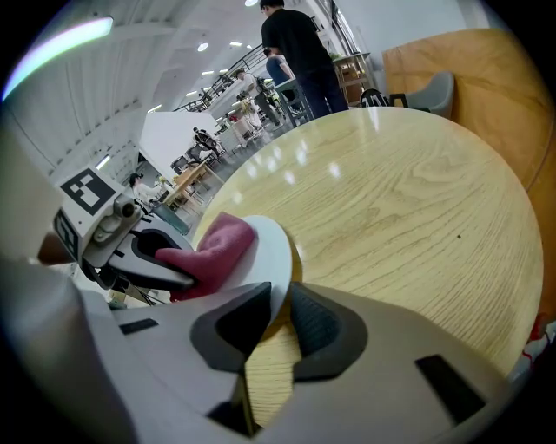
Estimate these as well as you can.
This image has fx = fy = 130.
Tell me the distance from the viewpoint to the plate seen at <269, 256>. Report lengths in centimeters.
13.2 centimeters

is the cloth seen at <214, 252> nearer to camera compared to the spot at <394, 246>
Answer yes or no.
no

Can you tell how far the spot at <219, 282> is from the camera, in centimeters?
14.4 centimeters

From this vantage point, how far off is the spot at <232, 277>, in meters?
0.146 meters

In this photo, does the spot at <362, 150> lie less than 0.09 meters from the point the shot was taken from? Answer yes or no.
no

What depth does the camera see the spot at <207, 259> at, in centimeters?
13.5 centimeters

